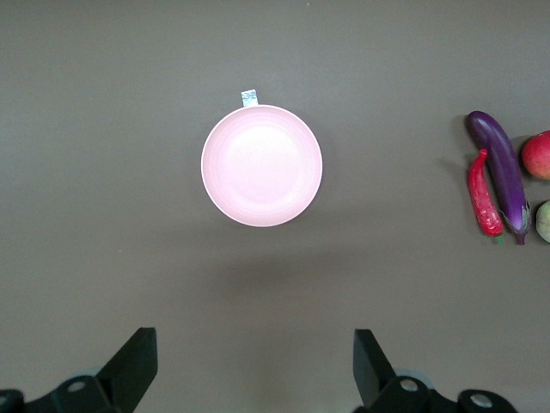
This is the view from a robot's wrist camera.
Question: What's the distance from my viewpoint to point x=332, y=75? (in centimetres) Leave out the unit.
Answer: 54.6

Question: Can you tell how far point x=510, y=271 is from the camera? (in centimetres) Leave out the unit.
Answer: 60.6

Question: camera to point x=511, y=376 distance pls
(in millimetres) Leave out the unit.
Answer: 640

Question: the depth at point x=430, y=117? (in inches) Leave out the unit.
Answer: 22.0

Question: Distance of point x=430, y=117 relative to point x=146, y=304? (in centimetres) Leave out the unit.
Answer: 60.1

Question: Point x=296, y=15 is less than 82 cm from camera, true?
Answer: Yes

